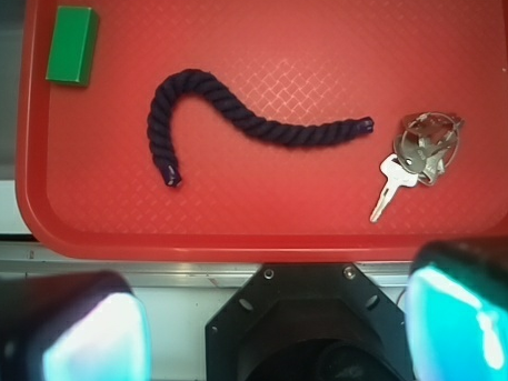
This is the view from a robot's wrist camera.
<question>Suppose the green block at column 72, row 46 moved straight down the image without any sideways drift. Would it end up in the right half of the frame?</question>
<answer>no</answer>
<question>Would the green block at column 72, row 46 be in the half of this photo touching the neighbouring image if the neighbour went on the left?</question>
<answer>yes</answer>
